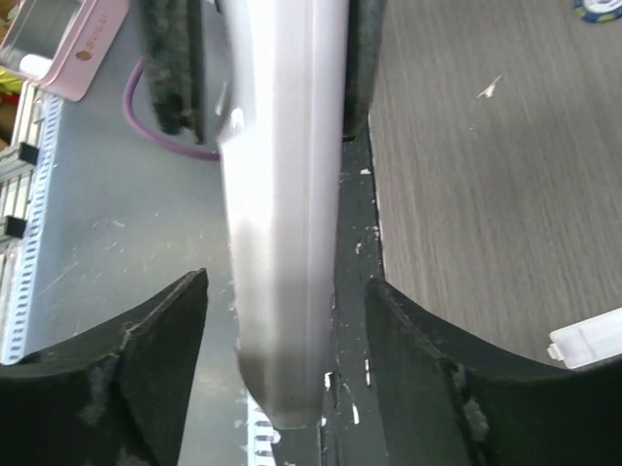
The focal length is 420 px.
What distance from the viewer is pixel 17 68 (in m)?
0.655

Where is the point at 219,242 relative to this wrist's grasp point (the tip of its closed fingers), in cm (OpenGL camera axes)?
(-8.2, 0.8, -26.6)

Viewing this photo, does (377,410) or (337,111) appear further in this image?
(377,410)

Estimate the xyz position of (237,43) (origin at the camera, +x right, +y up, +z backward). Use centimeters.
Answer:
(-1.1, 2.8, -6.1)

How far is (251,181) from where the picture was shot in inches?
2.88

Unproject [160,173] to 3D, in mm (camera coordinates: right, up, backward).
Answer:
(-176, 70, -483)

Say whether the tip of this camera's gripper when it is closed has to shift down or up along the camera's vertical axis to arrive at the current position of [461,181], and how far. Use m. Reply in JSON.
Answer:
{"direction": "up", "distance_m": 0.057}

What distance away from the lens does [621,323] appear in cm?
26.2

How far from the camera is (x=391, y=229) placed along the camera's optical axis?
0.344 m

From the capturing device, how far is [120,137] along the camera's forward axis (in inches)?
21.16

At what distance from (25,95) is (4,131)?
1.921 metres

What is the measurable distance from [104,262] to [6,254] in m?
0.214

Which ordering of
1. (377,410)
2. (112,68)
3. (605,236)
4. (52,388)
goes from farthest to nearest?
(112,68) > (377,410) > (605,236) > (52,388)

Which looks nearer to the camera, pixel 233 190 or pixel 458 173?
pixel 233 190

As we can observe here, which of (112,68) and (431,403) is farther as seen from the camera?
(112,68)

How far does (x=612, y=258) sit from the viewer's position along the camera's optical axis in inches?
10.77

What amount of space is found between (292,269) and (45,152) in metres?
0.669

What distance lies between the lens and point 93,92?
59.1 cm

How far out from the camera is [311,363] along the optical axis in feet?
0.319

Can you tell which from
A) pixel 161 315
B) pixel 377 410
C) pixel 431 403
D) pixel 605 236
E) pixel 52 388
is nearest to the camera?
pixel 52 388

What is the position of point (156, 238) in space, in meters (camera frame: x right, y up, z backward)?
(-0.171, -0.006, -0.457)

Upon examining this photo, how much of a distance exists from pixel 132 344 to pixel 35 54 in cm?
78.1

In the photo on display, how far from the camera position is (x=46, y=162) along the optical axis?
598mm

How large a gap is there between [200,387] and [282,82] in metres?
0.372

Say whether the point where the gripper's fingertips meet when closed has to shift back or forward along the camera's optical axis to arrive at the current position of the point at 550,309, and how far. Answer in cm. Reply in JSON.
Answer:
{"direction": "forward", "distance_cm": 13.2}

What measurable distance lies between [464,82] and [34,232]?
0.567 meters

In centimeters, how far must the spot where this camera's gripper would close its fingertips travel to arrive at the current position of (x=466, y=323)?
19.8
